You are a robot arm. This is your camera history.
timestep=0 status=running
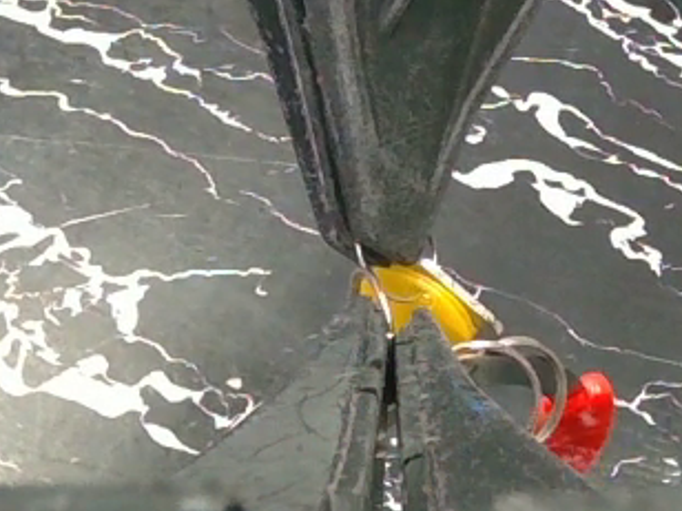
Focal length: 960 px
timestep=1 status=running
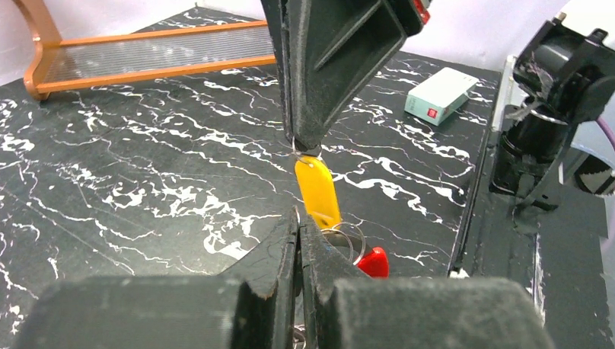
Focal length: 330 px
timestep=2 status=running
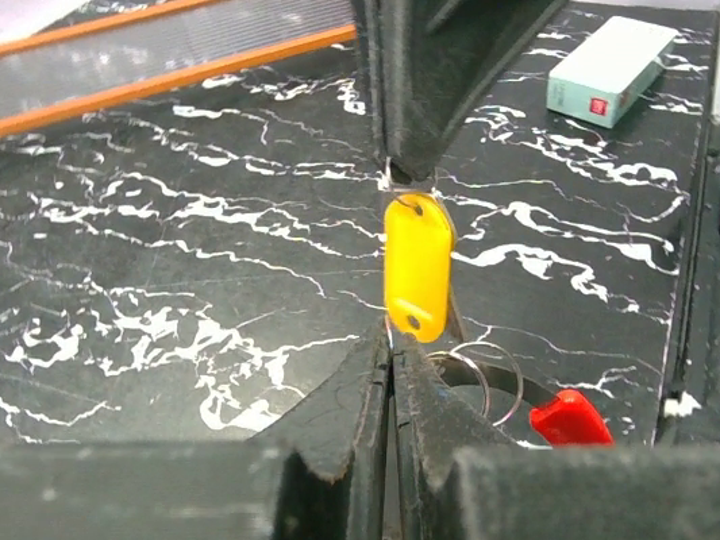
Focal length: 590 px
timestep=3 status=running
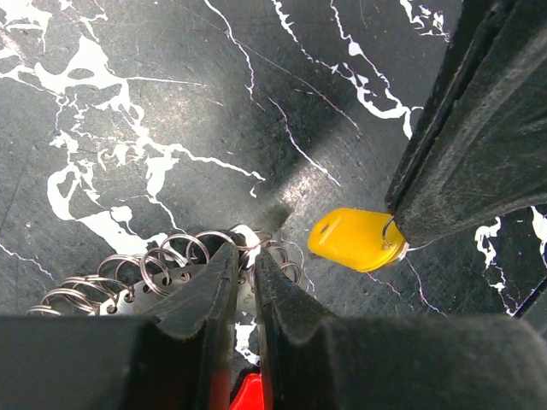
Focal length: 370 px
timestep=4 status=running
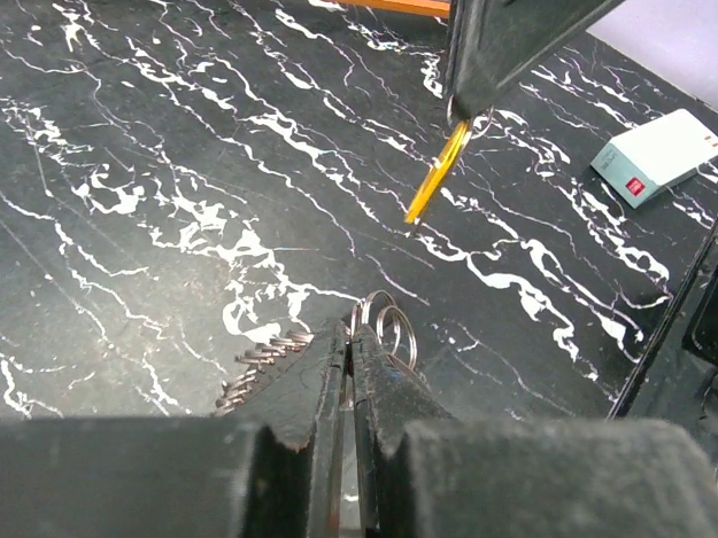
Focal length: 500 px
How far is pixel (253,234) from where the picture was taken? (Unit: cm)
32.7
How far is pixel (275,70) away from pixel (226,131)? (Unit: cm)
8.6
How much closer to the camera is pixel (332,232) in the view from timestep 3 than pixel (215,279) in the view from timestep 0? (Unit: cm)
18.7
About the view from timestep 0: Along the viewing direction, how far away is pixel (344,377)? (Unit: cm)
10.8
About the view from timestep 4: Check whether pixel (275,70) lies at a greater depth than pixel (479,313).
yes
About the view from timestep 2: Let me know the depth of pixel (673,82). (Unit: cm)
46.0
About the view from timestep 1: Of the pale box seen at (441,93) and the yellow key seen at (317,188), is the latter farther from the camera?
no
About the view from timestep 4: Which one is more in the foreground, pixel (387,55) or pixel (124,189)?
pixel (124,189)
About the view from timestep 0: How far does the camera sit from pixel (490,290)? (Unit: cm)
33.1
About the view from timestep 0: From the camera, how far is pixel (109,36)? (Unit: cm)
39.1
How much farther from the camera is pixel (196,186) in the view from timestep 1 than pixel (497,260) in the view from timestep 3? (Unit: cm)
15.2
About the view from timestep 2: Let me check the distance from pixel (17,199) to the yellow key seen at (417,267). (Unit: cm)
41.5
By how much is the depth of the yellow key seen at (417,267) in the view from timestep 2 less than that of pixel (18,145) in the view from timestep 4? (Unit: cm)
17.2
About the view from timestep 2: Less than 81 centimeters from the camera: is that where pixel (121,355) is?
yes
